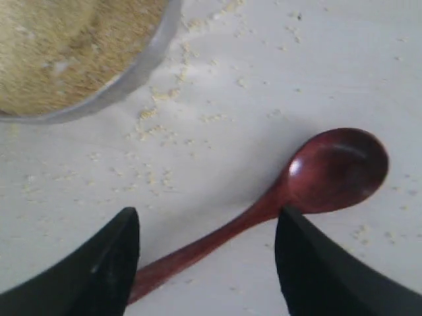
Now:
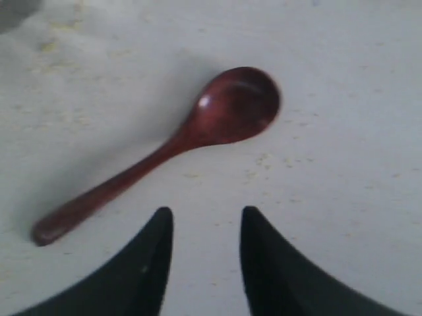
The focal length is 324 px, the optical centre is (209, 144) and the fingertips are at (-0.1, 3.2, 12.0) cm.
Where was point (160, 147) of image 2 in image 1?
[243, 214]
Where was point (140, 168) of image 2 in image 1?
[219, 236]
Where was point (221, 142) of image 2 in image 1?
[311, 211]
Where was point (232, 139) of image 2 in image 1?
[324, 209]
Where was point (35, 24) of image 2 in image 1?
[139, 94]
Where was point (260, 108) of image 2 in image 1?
[361, 174]
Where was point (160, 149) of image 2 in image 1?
[242, 216]
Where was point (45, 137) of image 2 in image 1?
[131, 199]
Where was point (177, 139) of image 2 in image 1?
[261, 205]
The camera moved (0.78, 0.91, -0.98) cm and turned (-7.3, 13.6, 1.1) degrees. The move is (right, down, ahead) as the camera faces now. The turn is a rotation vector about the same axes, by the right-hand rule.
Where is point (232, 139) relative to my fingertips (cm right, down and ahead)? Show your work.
In image 1: (324, 209)
Lens distortion: too large to triangulate
Depth by eye ≈ 19.7 cm
Right of the camera = (x - centre x) * depth / focal length = (232 - 209) * 19.7 / 324 = 1.4 cm
Down from the camera = (y - centre y) * depth / focal length = (139 - 144) * 19.7 / 324 = -0.3 cm
Offset = (right, down, depth) - fingertips = (1.4, -0.3, 19.7) - (-0.1, 3.2, 12.0) = (1.5, -3.5, 7.7) cm
Would closing now pinch that exact spot? no
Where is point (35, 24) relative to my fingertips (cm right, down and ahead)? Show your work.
In image 1: (139, 94)
Lens distortion: too large to triangulate
Depth by eye ≈ 19.3 cm
Right of the camera ≈ -10.2 cm
Down from the camera ≈ -7.1 cm
Offset = (right, down, depth) - fingertips = (-10.2, -7.1, 19.3) - (-0.1, 3.2, 12.0) = (-10.1, -10.3, 7.3) cm
Would closing now pinch that exact spot? no
